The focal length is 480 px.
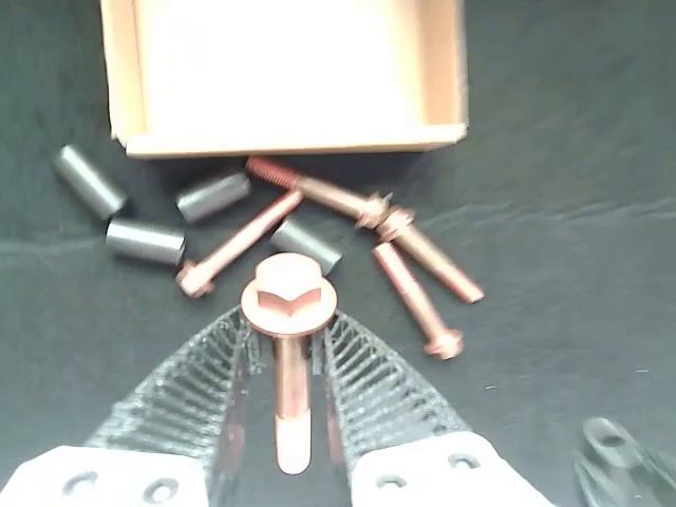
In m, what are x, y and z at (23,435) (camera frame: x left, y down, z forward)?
(0.156, 0.090, 0.237)

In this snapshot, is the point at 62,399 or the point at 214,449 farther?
the point at 62,399

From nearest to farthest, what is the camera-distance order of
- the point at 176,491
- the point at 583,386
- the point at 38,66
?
the point at 176,491
the point at 38,66
the point at 583,386

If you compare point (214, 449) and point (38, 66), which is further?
point (38, 66)

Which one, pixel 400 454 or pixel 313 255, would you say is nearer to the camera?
pixel 400 454

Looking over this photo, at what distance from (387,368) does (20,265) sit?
0.206 meters

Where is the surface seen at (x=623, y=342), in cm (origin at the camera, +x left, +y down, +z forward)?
(-16.7, 5.2, 28.1)

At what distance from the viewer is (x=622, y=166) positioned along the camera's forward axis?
0.868ft

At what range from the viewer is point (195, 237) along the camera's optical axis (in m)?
0.236

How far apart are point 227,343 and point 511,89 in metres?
0.212

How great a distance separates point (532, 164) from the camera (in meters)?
0.257

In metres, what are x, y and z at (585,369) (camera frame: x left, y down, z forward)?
(-0.144, 0.067, 0.279)

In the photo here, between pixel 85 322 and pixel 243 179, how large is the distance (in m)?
0.105

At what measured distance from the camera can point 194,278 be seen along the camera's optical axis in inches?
8.89

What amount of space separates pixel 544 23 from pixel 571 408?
0.214m

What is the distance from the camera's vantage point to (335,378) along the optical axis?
97 millimetres

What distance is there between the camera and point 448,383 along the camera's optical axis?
26.8 cm

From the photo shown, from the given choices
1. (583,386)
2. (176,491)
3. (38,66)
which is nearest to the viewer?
(176,491)

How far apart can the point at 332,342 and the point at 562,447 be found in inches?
9.43

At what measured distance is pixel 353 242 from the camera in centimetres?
24.8

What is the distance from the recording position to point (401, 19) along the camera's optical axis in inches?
9.21

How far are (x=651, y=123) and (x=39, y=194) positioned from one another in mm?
317

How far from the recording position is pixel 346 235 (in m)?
0.247
